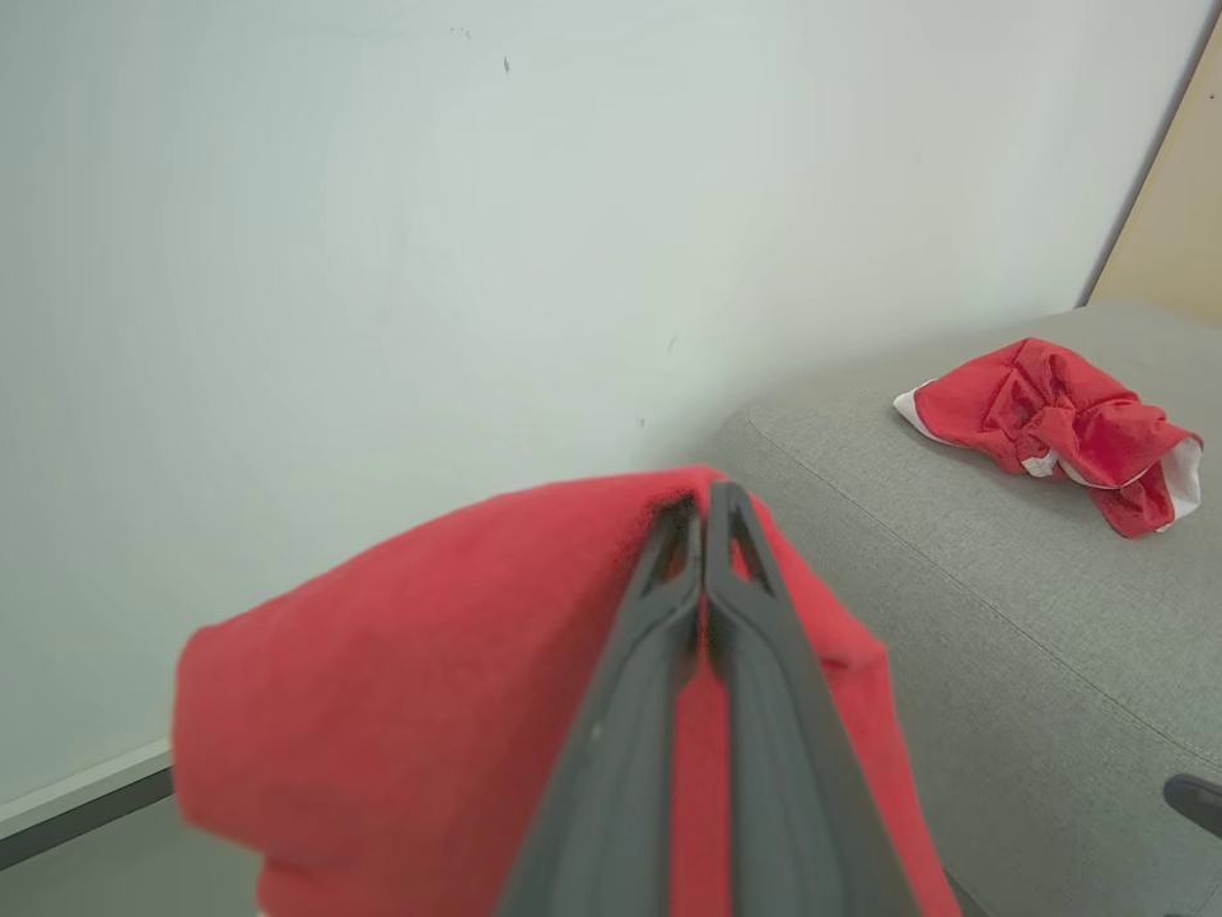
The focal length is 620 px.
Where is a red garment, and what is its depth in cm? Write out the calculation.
Location: (1026, 405)
Edges: (1035, 475), (1091, 364)
Size in the image = √((1091 - 1035)² + (475 - 364)²) = 124 px
Physical size ≈ 10.7 cm
Depth = focal length · physical size / size in the image = 620 · 10.7 / 124 = 53.5 cm
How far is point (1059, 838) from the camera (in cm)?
42.2
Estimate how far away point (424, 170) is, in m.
0.438
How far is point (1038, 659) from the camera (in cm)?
43.9
